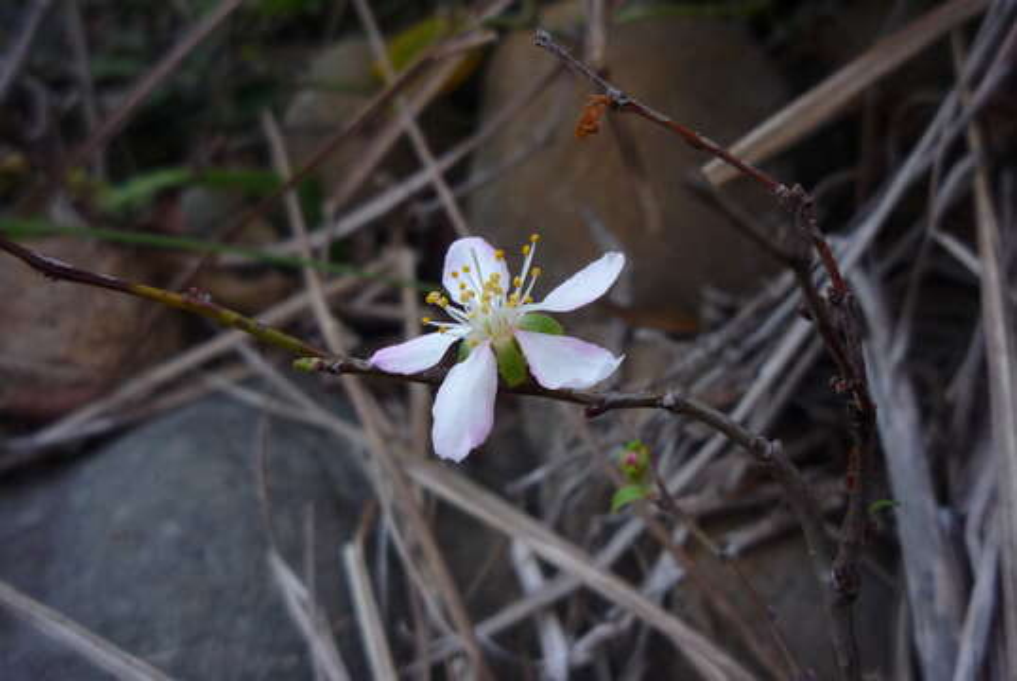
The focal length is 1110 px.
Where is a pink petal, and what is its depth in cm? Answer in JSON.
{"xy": [465, 405], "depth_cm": 10.5}
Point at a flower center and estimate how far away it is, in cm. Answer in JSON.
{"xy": [488, 297], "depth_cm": 12.3}
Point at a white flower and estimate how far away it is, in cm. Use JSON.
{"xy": [499, 337], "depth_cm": 11.3}
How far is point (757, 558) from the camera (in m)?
0.155
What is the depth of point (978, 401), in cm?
15.4
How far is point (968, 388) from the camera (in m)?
0.153
